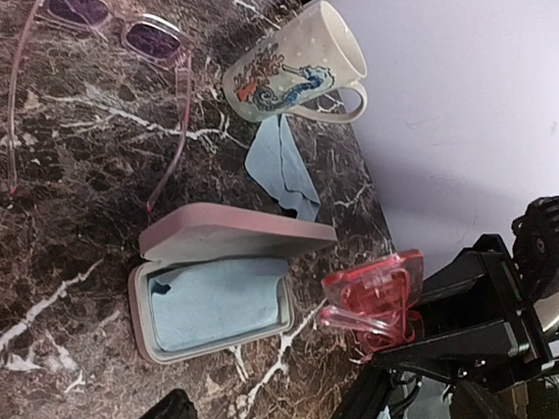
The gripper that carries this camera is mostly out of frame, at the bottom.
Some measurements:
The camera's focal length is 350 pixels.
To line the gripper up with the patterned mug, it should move 0.01 m left and 0.10 m up.
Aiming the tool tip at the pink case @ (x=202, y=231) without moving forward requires 0.07 m left and 0.01 m up.
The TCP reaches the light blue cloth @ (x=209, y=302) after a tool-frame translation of 0.09 m left, 0.08 m down and 0.15 m forward.
